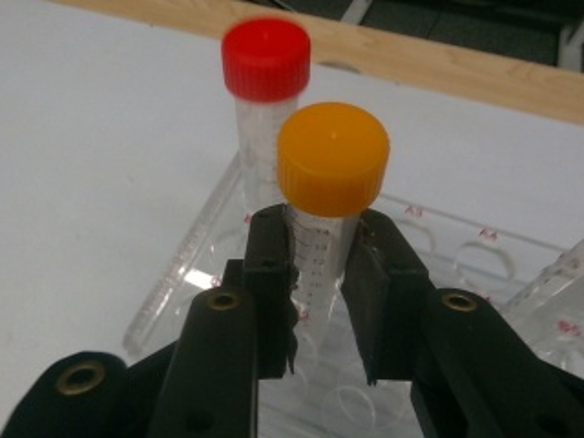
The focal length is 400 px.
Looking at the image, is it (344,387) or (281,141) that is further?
(344,387)

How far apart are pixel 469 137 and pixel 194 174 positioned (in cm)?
17.4

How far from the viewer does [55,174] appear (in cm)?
22.4

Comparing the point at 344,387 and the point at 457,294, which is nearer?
the point at 457,294

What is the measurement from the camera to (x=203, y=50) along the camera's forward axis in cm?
29.7

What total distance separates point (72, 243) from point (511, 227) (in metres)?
0.232

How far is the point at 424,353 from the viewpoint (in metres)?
0.077

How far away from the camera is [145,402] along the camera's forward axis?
6.3cm

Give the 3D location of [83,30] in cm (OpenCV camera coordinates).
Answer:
(-16.6, -15.0, 30.7)

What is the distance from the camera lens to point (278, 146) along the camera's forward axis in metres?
0.060

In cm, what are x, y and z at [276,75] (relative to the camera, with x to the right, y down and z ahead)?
(-0.3, -3.1, 8.6)

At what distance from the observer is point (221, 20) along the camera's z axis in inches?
14.05

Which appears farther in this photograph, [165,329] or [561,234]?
[561,234]

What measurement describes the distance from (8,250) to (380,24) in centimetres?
151.8

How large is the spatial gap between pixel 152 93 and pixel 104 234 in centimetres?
11.3

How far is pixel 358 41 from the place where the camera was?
34.5 centimetres

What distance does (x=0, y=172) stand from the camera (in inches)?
8.79

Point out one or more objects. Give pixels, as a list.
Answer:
- transparent rack (194, 247)
